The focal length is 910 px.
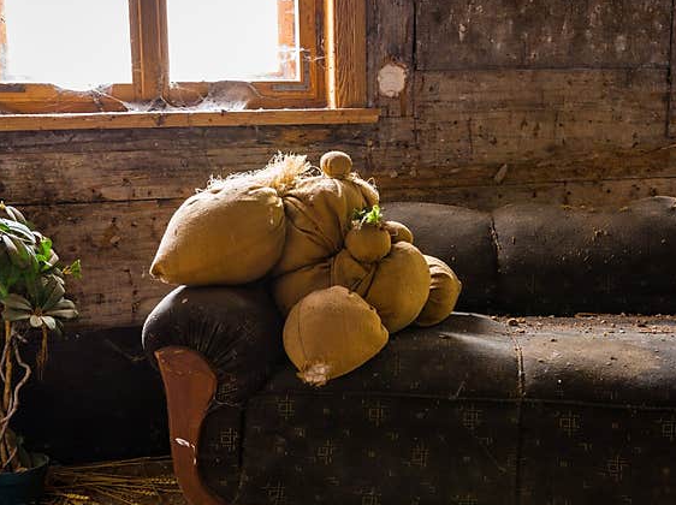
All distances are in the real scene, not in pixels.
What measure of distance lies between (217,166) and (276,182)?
781 millimetres

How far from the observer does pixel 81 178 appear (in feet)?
9.57

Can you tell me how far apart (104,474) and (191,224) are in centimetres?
118

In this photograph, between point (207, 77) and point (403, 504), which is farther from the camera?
point (207, 77)

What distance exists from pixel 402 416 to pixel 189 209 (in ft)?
2.21

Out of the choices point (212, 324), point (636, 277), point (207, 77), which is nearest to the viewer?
point (212, 324)

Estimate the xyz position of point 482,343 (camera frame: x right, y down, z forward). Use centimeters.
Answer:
(33, 21, 208)

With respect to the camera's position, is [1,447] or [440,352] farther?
[1,447]

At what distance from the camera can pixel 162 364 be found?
6.68ft

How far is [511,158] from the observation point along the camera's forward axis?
3.09 meters

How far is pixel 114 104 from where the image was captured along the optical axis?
301 centimetres

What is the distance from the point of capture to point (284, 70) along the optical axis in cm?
314

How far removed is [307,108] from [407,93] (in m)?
0.33

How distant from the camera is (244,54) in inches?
122

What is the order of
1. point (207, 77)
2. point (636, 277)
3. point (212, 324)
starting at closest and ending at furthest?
point (212, 324), point (636, 277), point (207, 77)

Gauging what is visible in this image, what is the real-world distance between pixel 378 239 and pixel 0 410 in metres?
1.26

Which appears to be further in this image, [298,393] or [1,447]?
[1,447]

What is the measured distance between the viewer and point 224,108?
9.87 feet

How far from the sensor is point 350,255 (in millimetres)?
2120

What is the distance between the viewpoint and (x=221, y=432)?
2017 millimetres

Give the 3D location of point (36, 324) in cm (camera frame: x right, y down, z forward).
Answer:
(-80, 19, 248)

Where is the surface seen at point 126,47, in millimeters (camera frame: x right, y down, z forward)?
(-678, -658, 3030)

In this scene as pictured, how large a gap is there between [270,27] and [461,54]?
0.65 m
